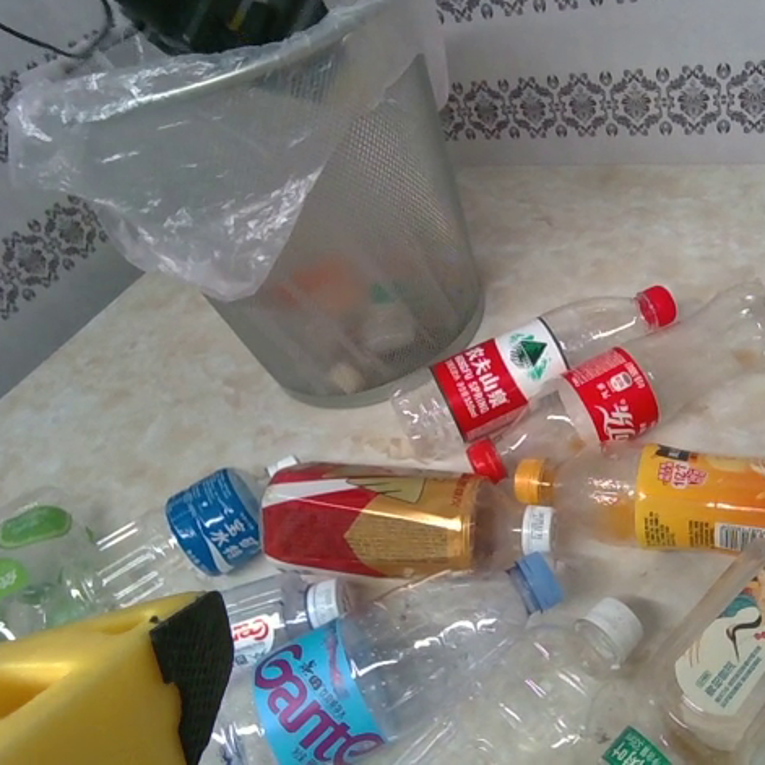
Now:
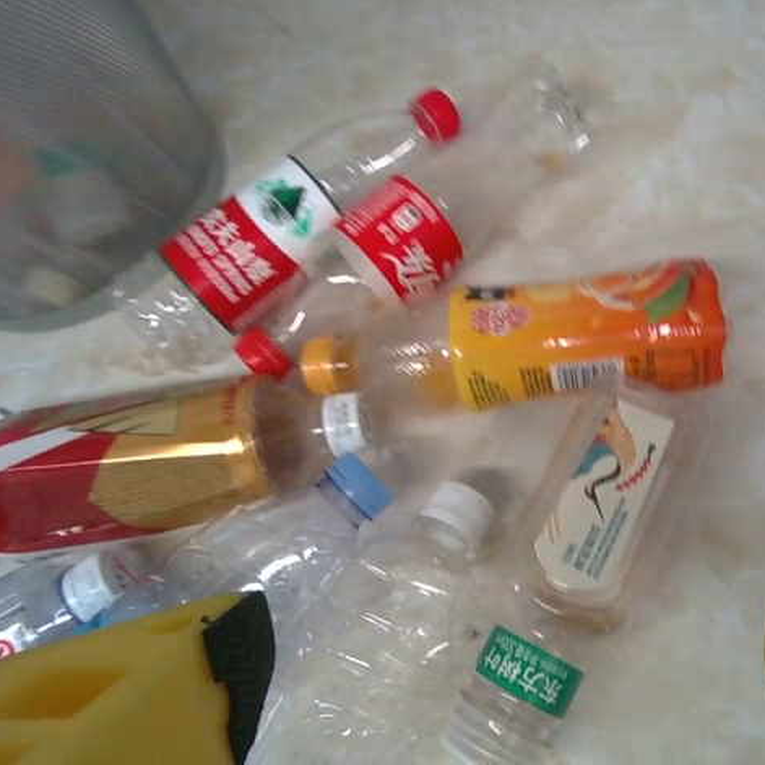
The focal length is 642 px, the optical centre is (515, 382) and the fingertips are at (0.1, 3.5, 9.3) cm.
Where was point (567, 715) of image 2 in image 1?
out of view
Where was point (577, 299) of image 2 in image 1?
[749, 473]
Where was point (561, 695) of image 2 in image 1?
out of view
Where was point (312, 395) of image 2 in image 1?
[517, 502]
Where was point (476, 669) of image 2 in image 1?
[603, 758]
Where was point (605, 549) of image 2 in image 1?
[735, 684]
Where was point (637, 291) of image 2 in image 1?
out of view
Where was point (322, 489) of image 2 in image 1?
[511, 575]
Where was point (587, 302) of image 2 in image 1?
[757, 478]
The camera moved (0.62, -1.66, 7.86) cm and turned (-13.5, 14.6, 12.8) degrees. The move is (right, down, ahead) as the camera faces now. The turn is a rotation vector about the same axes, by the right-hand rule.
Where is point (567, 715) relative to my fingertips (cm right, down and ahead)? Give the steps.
In image 1: out of view, so can't triangulate
Estimated depth ≈ 26.8 cm
Right of the camera ≈ 2.2 cm
Down from the camera ≈ 14.1 cm
From the fingertips = (right, down, depth) - fingertips = (2.2, 14.1, 26.8) - (0.1, 3.5, 9.3) = (2.1, 10.6, 17.5) cm
Between the fingers? no
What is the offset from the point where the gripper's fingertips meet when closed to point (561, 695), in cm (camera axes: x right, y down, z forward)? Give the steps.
In image 1: out of view, so can't triangulate
Estimated depth ≈ 23.8 cm
Right of the camera ≈ 1.7 cm
Down from the camera ≈ 11.8 cm
From the fingertips = (right, down, depth) - fingertips = (1.7, 11.8, 23.8) - (0.1, 3.5, 9.3) = (1.6, 8.3, 14.5) cm
Between the fingers? no
